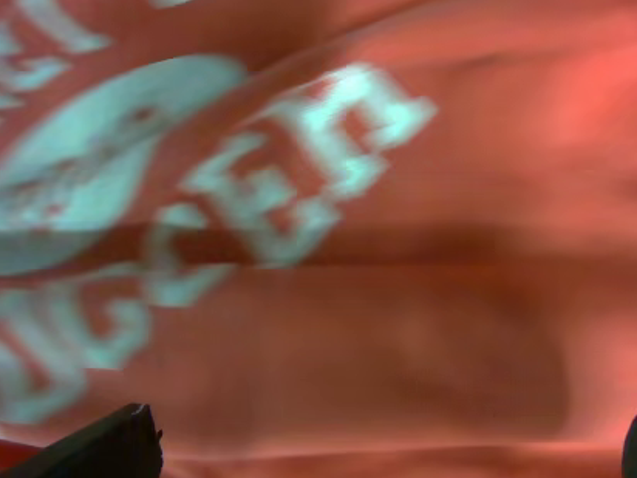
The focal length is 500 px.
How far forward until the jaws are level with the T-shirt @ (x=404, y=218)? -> Around 7.4 cm
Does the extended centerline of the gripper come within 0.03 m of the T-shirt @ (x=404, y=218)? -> Yes
